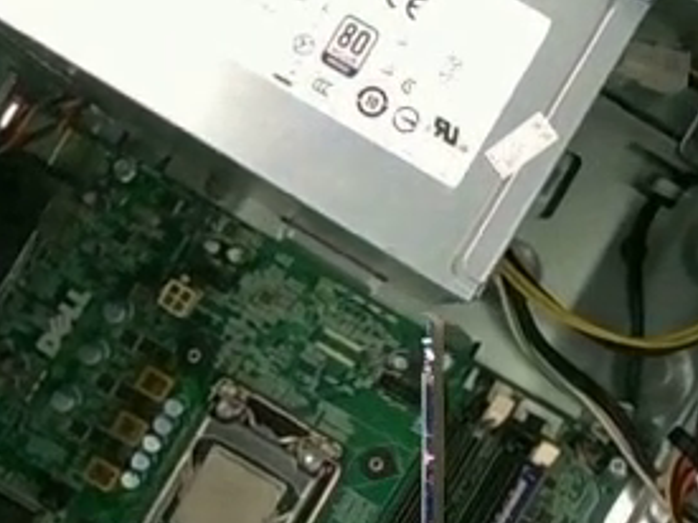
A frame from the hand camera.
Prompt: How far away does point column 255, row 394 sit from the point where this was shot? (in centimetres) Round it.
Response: 35 centimetres

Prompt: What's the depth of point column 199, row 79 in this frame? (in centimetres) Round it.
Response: 22 centimetres

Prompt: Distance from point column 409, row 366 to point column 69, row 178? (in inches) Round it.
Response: 5 inches

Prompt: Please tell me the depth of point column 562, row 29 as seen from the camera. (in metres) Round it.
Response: 0.22 metres

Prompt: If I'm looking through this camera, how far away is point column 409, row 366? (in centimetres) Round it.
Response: 35 centimetres

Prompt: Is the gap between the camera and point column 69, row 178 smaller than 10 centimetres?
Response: No

